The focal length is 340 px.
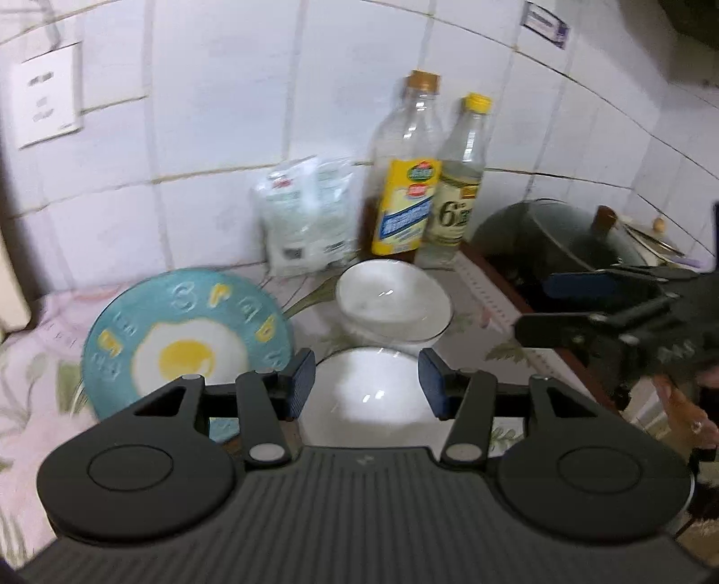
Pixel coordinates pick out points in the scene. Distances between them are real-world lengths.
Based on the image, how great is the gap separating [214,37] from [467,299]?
43.6cm

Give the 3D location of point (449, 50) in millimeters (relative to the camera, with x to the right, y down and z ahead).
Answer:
(109, -284, 342)

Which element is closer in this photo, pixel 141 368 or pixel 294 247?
pixel 141 368

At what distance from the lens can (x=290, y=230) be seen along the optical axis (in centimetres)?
37.0

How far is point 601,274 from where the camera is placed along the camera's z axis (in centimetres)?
21.1

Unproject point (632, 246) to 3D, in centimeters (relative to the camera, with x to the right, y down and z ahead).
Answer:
(46.5, -5.3, 43.8)

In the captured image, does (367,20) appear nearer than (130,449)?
No

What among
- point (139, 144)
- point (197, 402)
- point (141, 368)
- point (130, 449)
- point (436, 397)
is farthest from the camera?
point (139, 144)

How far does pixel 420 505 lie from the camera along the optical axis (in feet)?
0.151

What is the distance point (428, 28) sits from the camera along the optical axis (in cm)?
31.3

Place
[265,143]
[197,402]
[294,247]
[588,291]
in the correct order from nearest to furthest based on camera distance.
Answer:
[197,402], [588,291], [265,143], [294,247]

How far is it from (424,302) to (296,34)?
12.63 inches

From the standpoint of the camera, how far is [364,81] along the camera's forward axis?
0.335m

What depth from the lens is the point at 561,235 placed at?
423mm

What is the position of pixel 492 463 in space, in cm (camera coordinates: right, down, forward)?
(2.6, 3.8, 5.7)

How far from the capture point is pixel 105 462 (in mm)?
45

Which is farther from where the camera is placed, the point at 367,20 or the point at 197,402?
the point at 367,20

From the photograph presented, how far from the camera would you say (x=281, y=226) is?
36.4 cm

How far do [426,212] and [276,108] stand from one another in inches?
8.89

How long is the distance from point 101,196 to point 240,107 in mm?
186

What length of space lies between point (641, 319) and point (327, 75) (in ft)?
1.159

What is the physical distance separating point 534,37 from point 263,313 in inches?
21.04

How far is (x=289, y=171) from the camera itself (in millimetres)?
350
